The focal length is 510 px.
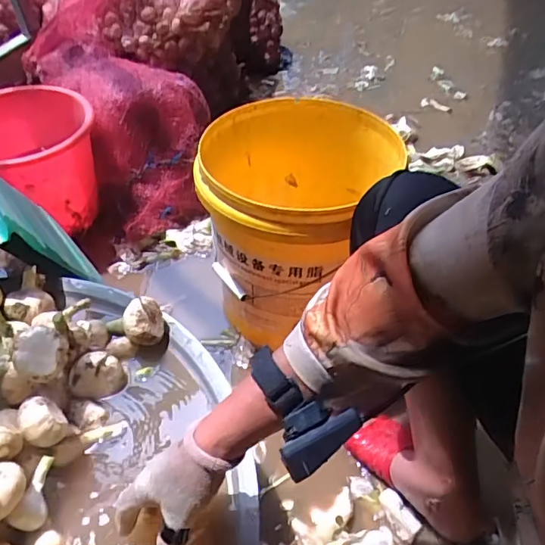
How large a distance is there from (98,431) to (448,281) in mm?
440

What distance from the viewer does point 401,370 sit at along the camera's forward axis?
0.413m

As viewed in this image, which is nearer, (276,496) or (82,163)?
(276,496)

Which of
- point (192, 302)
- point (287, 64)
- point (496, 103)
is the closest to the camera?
point (192, 302)

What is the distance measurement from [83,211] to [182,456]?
74.5cm

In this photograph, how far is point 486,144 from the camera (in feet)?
4.298

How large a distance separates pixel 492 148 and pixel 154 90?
82.5 cm

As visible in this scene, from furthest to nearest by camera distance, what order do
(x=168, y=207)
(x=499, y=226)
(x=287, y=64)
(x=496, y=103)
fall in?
(x=287, y=64) → (x=496, y=103) → (x=168, y=207) → (x=499, y=226)

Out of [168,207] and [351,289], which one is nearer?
[351,289]

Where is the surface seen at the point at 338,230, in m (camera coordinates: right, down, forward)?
(0.083, -0.053, 0.645)

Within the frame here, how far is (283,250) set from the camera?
2.223 ft

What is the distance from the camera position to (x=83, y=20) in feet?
3.928

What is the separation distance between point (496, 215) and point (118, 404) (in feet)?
1.578

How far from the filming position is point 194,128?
43.88 inches

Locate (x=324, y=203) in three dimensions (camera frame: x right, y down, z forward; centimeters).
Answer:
(9.6, -12.8, 95.3)

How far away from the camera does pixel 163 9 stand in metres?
1.109

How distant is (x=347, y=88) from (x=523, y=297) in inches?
51.03

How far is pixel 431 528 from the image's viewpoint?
0.668m

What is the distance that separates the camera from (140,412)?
61.1 centimetres

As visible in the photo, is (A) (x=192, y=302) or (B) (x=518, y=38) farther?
(B) (x=518, y=38)

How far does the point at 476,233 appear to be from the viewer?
329mm

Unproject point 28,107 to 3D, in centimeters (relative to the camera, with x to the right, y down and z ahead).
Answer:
(-48.5, -32.9, 102.4)

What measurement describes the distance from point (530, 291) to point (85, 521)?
0.479 metres
